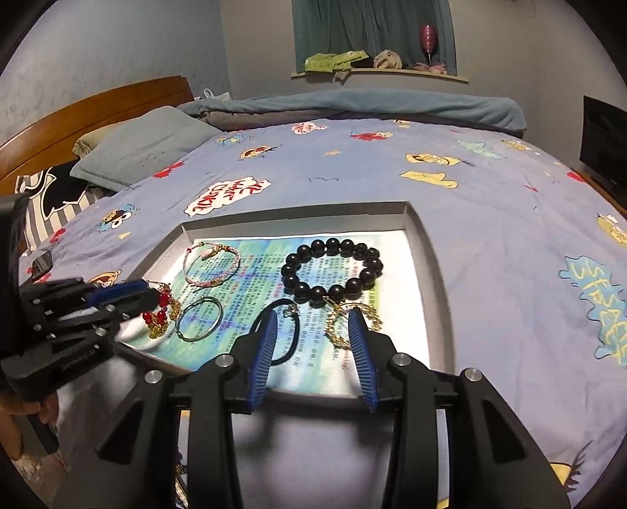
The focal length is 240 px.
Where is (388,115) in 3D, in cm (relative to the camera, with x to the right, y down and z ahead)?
(34.9, -63.2, 90.3)

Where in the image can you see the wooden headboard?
(90, 114)

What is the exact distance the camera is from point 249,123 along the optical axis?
1028mm

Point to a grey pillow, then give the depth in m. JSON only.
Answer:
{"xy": [145, 149], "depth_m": 0.710}

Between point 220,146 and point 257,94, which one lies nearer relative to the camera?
point 220,146

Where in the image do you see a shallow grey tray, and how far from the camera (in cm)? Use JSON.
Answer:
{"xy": [433, 274], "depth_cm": 15.6}

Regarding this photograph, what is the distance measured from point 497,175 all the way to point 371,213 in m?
0.35

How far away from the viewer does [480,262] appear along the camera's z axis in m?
0.19

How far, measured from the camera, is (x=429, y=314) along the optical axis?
15.0cm

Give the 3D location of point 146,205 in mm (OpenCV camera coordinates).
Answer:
(-380, -120, 457)

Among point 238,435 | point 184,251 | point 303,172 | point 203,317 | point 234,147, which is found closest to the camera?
point 238,435

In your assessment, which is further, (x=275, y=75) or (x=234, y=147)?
(x=275, y=75)

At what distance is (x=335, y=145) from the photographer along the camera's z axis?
59.5 centimetres

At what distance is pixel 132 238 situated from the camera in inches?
13.90

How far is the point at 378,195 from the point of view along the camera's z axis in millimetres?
327

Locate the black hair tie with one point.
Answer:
[288,333]

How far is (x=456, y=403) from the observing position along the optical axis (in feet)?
0.20

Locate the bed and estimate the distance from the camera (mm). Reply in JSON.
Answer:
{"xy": [490, 219], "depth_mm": 244}

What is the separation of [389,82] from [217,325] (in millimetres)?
2269

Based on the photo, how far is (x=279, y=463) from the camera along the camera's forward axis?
0.10 metres

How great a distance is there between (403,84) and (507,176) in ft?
6.15

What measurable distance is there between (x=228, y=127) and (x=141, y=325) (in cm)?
117.0
